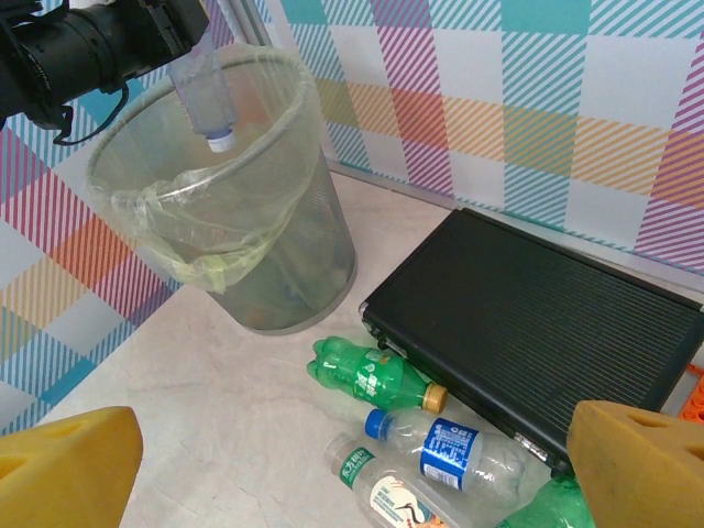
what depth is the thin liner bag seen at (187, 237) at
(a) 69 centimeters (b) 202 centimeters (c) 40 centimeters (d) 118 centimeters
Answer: c
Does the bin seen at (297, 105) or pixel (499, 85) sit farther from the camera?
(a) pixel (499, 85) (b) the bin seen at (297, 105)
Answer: a
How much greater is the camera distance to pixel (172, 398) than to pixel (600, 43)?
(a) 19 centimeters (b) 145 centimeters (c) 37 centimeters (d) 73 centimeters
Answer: a
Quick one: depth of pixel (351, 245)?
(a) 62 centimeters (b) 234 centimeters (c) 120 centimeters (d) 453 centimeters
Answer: a
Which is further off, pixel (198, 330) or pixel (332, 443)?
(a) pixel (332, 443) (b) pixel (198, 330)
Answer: b
